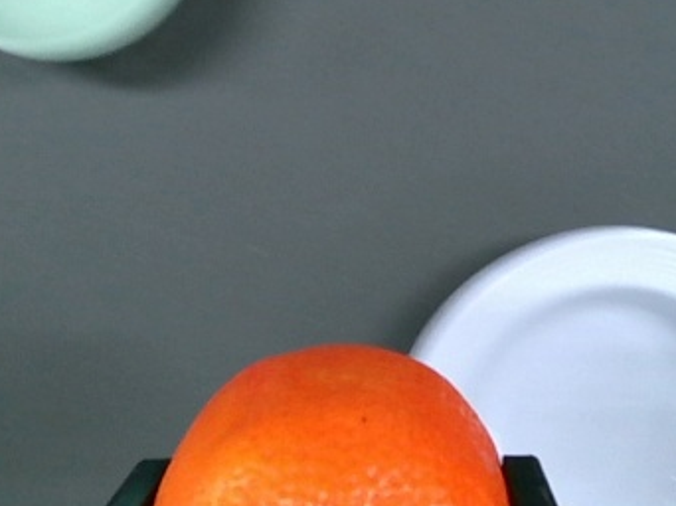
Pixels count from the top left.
How far from the camera would you say point x=212, y=315 is, in cm? Round it. Number only.

41

ok so point x=127, y=398 and point x=398, y=408, which one is further away from the camera in this shot

point x=127, y=398

Point x=398, y=408 to point x=127, y=398, how far, in cm? Round it. Number only.

32

Next, the distance between point x=566, y=396 and point x=60, y=362. Use cm. Round it. Number only.

27

